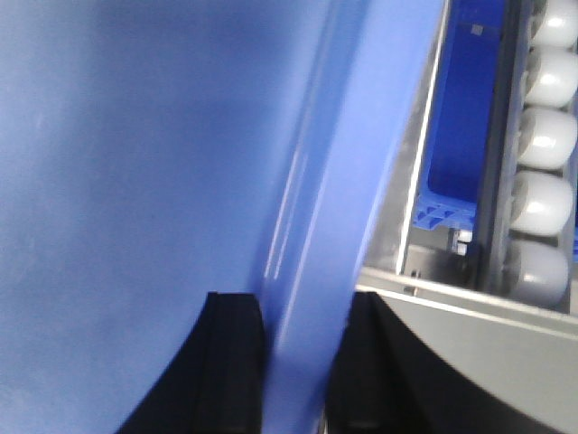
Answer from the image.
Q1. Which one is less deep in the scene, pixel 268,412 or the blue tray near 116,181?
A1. pixel 268,412

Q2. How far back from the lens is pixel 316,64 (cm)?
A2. 18.9

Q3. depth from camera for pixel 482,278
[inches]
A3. 9.1

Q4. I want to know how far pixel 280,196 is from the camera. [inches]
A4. 7.6

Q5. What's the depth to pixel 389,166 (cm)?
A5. 8.9

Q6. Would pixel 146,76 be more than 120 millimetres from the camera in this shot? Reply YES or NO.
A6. YES

